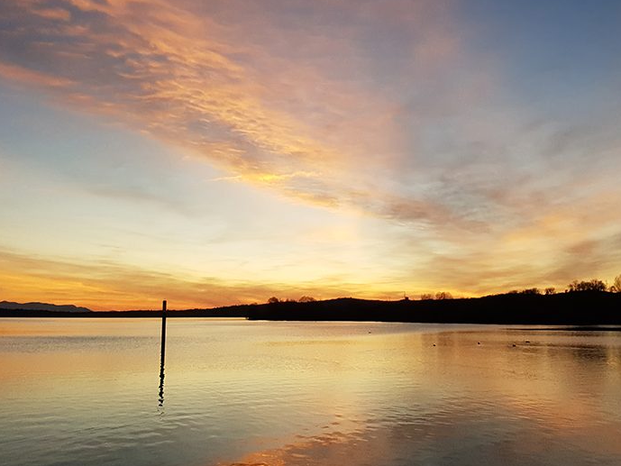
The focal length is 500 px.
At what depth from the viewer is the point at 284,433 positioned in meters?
22.9

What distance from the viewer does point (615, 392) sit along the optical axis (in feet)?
110

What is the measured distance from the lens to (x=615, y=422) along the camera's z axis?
974 inches

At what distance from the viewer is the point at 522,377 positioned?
135ft

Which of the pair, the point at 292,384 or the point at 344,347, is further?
the point at 344,347

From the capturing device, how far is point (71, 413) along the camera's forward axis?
26992 millimetres

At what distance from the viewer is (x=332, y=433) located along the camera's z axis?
22872 millimetres

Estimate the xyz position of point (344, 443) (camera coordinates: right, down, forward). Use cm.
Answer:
(142, 871, 2106)

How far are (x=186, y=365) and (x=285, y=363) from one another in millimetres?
10187

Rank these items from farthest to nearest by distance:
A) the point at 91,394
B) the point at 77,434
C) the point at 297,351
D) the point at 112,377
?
the point at 297,351 → the point at 112,377 → the point at 91,394 → the point at 77,434

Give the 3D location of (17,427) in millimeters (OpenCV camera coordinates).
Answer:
(-13557, 9048, 23684)

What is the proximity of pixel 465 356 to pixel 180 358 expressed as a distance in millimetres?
33683

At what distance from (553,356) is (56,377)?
2051 inches

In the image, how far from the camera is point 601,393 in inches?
1300

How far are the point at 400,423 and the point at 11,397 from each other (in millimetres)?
24079

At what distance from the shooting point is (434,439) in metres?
21.6

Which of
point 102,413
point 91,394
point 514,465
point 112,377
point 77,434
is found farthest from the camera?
point 112,377

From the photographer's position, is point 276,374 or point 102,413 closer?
point 102,413

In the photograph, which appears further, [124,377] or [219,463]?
[124,377]

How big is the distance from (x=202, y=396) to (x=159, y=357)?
29619 millimetres

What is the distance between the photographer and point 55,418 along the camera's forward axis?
25.7 metres

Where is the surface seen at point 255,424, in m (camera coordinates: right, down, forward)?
(-2.66, 9.32, 24.66)

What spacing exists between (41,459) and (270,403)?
1404 centimetres
